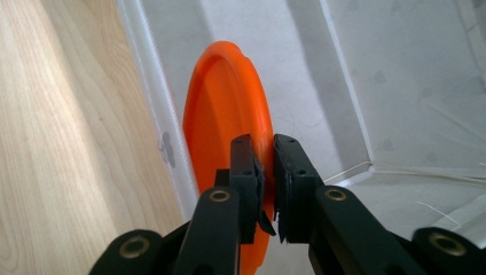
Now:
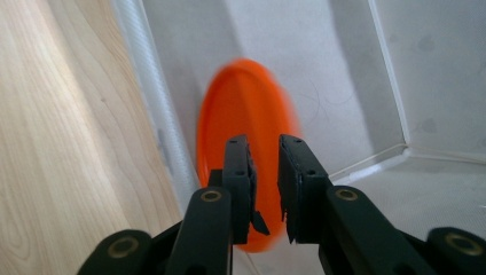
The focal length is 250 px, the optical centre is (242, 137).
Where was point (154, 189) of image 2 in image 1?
[144, 202]
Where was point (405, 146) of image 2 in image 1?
[370, 163]
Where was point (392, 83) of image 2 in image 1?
[356, 108]
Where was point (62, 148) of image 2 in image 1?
[59, 162]
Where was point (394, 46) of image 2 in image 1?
[356, 78]
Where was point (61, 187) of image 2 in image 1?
[55, 199]
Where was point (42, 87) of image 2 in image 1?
[45, 107]
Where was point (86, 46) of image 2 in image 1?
[88, 71]
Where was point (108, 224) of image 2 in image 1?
[98, 235]
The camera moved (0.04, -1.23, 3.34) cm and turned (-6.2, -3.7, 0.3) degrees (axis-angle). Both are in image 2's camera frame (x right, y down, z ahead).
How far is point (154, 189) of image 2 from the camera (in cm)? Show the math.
In image 1: (144, 202)
Lens distortion: small
Without the rotation = (144, 202) rotated by (6.2, 3.7, -0.3) degrees = (164, 173)
Disparity in y = 173 - 189 = -16 px
Pixels from centre = 173 - 137 = 36 px
Depth = (focal length · move down - pixels from centre · move ahead) / disparity = (250 · (-1.23) - 36 · 3.34) / (-16) = (-307.5 - 120.24) / (-16) = -427.74 / (-16) = 26.7 cm
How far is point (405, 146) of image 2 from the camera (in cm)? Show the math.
In image 1: (370, 163)
Lens distortion: small
Without the rotation = (370, 163) rotated by (6.2, 3.7, -0.3) degrees = (390, 136)
Disparity in x = 390 - 405 = -15 px
Pixels from centre = 390 - 242 = 148 px
Depth = (focal length · move right - pixels from centre · move ahead) / disparity = (250 · 0.04 - 148 · 3.34) / (-15) = (10 - 494.32) / (-15) = -484.32 / (-15) = 32.3 cm
